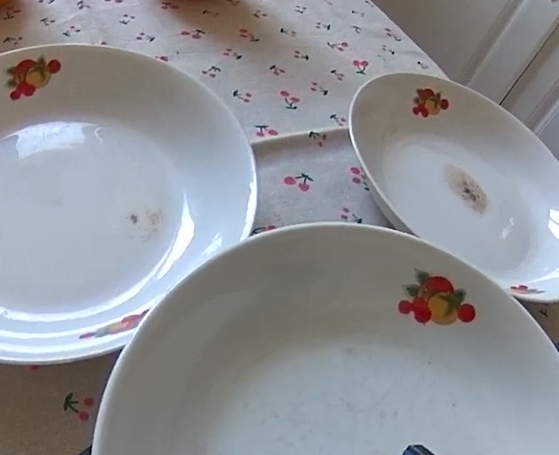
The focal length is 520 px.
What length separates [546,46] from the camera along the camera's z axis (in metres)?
0.780

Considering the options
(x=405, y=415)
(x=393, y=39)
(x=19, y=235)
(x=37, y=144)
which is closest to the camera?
(x=405, y=415)

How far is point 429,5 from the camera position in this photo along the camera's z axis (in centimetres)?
97.4

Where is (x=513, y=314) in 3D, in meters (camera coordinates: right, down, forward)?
(0.091, 0.030, 0.183)

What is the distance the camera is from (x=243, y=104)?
0.319m

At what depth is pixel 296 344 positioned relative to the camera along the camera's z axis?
0.576 ft

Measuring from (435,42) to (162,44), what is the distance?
0.810m

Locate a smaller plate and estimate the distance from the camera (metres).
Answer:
(470,187), 0.330 metres

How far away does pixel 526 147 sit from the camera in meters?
0.347

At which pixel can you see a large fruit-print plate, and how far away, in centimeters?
(335, 391), 17.2 centimeters

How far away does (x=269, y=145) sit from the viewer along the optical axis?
29.8 centimetres

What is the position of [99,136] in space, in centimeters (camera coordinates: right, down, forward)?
(-9.6, -5.2, 26.6)

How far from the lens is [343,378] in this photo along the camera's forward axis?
0.175 m

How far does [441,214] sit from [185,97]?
0.541 ft

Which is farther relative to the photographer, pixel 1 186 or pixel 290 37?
pixel 290 37

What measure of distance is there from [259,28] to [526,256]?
0.255 meters

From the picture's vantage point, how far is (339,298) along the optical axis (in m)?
0.184

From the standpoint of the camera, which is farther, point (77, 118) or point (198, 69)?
point (198, 69)

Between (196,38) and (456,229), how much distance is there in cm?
22.0
